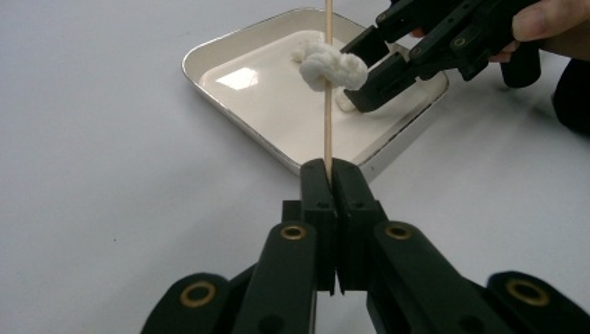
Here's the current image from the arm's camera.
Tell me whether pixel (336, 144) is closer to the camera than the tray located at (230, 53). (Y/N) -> Y
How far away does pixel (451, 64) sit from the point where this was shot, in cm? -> about 16.5 cm
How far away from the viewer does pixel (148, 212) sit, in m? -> about 0.155 m
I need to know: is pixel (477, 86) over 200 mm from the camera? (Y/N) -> Y
